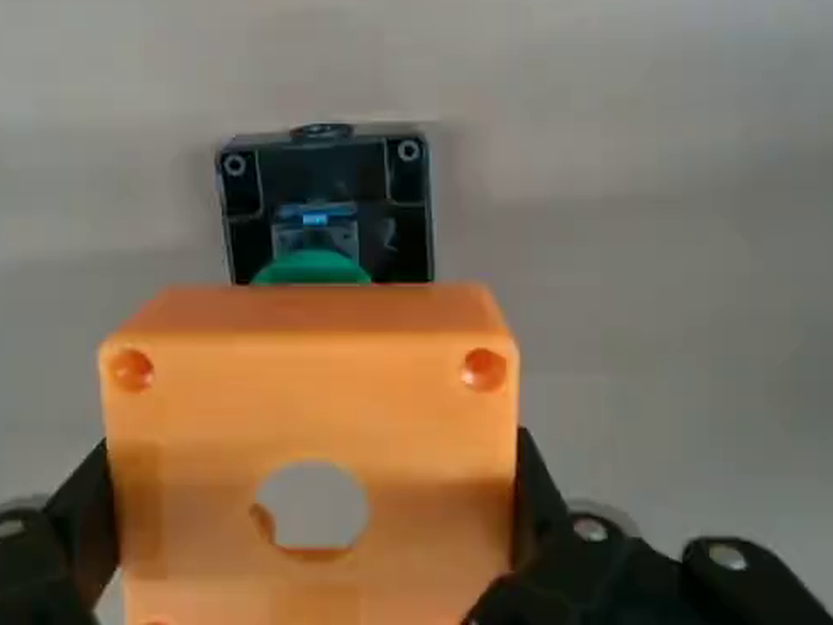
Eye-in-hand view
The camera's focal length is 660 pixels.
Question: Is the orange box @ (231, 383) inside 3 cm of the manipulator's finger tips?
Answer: no

